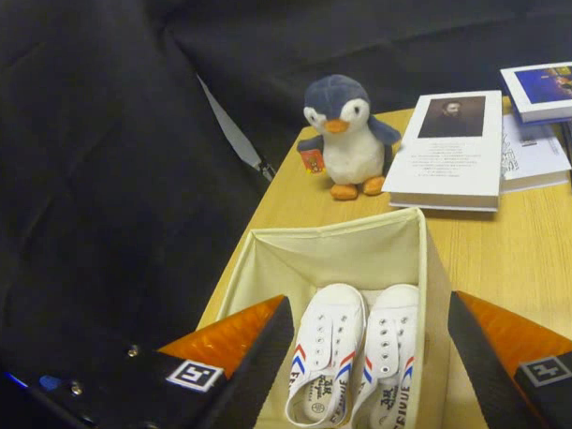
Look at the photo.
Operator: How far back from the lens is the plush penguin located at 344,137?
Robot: 46.1 cm
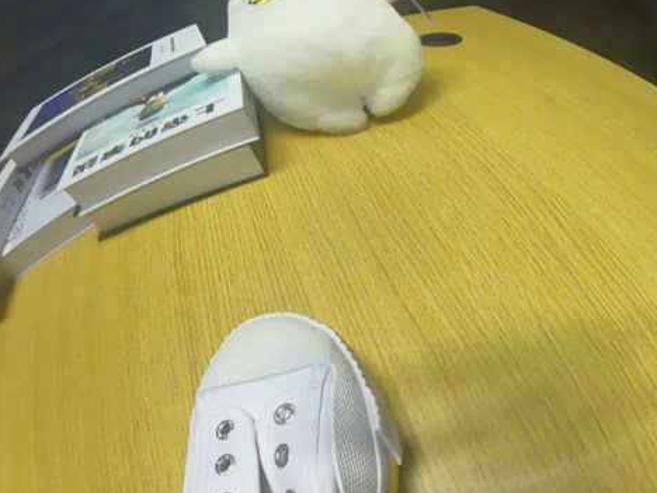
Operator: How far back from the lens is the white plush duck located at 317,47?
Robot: 32.7 cm
